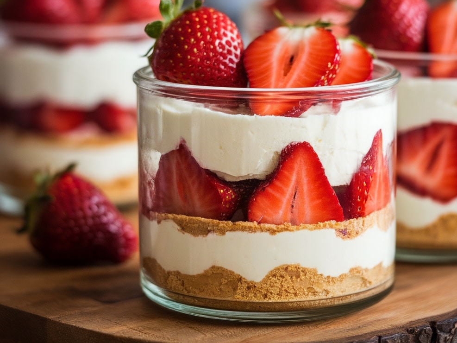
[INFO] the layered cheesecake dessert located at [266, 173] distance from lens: 14.1 inches
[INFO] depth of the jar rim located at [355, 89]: 14.5 inches
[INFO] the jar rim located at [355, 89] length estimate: 3.3 inches
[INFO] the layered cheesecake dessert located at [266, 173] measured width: 3.2 inches
